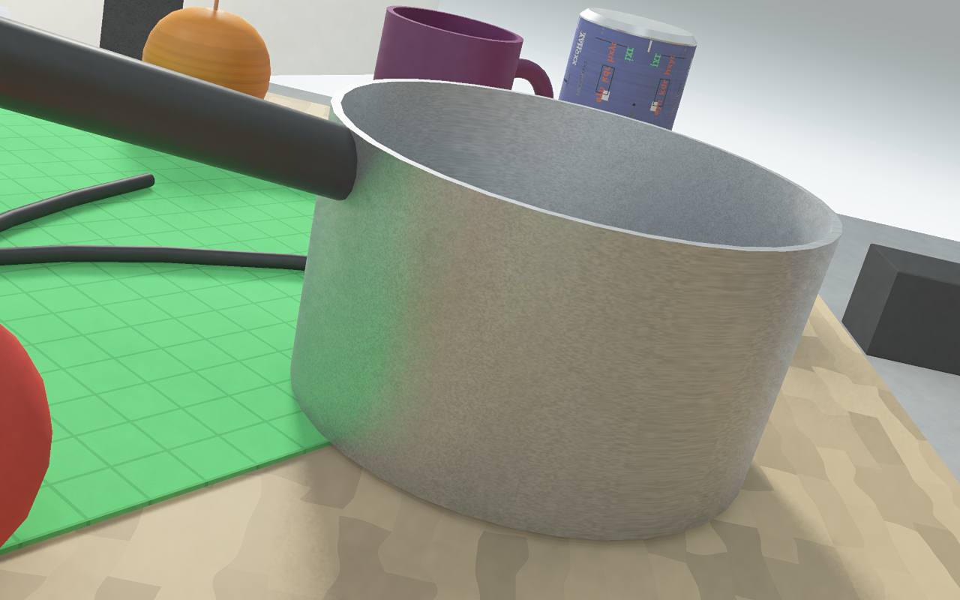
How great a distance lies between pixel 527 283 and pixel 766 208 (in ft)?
0.486

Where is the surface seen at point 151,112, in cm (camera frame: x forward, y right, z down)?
(29.0, -8.5, -4.9)

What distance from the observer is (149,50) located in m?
0.616

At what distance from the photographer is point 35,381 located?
243 millimetres

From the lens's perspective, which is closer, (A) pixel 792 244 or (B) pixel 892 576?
(B) pixel 892 576

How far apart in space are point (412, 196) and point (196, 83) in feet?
0.214

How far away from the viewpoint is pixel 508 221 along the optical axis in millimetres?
293

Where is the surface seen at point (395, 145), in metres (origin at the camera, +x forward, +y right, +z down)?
(0.420, -0.032, -0.058)

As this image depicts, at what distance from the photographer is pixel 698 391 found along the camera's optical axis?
0.317 meters

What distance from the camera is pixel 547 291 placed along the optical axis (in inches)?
11.71

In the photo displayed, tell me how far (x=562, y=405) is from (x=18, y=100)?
161 mm

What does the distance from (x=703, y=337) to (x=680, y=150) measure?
0.147 meters

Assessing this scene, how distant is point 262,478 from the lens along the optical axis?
32.2 cm

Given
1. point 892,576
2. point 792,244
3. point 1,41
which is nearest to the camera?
point 1,41

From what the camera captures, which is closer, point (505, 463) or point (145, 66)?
point (145, 66)

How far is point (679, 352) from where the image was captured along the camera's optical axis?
30.8 centimetres

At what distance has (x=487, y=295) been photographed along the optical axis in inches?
11.89
